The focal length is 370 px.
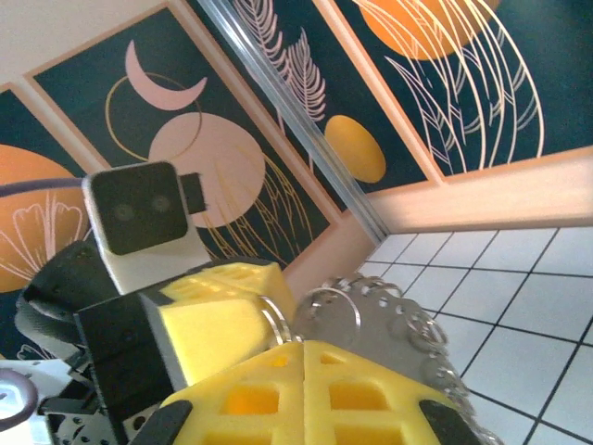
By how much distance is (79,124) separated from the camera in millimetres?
701

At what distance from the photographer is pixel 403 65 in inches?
23.34

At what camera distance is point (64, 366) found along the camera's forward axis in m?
0.295

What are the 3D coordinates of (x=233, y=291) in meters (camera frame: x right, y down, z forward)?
(-0.022, 0.023, 0.128)

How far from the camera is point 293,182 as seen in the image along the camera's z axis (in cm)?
88.5

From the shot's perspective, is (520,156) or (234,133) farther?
(234,133)

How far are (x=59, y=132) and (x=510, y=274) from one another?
81.8cm

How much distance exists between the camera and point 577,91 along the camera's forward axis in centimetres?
44.1

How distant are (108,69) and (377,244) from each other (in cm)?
72.8

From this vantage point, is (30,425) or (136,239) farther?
(30,425)

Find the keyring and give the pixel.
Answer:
[380, 320]

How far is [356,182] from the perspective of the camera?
91.3 centimetres

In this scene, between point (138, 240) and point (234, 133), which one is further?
point (234, 133)

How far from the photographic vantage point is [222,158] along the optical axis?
81.8cm

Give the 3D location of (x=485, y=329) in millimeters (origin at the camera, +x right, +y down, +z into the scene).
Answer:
(254, 139, 488)

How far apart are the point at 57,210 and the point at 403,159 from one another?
0.674 meters

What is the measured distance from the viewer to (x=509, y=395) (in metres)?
0.395

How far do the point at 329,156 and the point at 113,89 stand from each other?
0.490 metres
